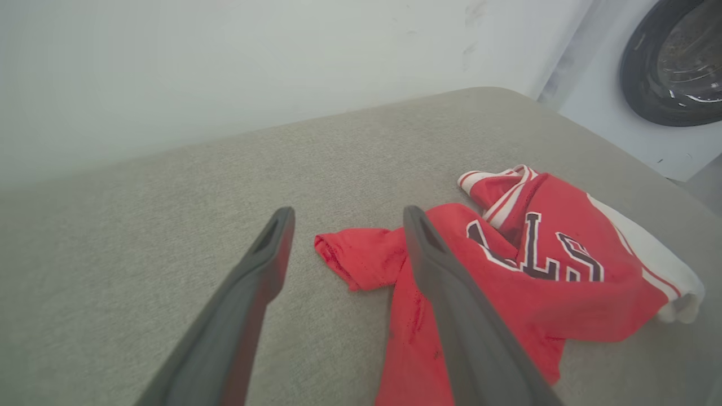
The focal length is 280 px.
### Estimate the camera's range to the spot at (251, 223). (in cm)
26.2

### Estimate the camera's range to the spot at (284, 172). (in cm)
32.0

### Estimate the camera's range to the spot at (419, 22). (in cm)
58.2

